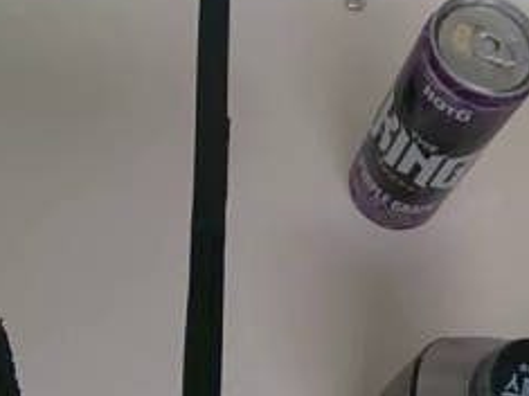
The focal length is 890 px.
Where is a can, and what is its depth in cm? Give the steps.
Pixel: (471, 66)
Edge pixels: (396, 77), (484, 143)
Size in pixels = √((484 - 396)² + (143 - 77)²) = 110 px
Physical size ≈ 5.3 cm
Depth = focal length · physical size / size in pixels = 890 · 5.3 / 110 = 42.9 cm
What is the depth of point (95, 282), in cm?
46.6
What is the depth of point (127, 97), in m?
0.505
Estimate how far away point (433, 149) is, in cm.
43.2
